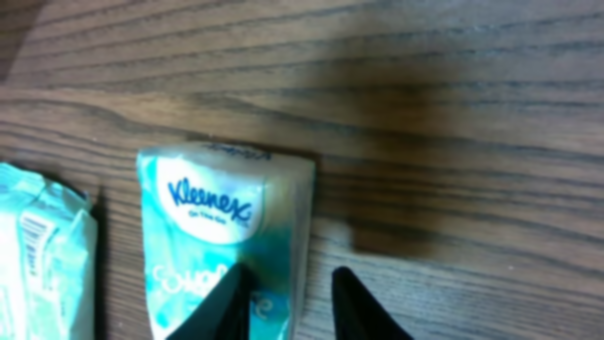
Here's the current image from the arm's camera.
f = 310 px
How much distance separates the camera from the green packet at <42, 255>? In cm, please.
12.4 cm
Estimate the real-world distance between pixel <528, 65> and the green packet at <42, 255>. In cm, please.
18.1 cm
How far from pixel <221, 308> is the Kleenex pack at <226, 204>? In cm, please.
2.8 cm
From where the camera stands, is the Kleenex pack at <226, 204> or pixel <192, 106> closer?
The Kleenex pack at <226, 204>
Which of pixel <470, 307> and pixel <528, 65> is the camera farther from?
Pixel <470, 307>
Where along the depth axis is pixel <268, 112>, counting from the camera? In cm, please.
10.3 cm
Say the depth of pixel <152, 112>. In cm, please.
11.7 cm
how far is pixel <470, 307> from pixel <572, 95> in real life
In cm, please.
6.9 cm
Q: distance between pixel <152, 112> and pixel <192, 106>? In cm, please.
1.9 cm
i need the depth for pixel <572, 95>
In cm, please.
7.7 cm
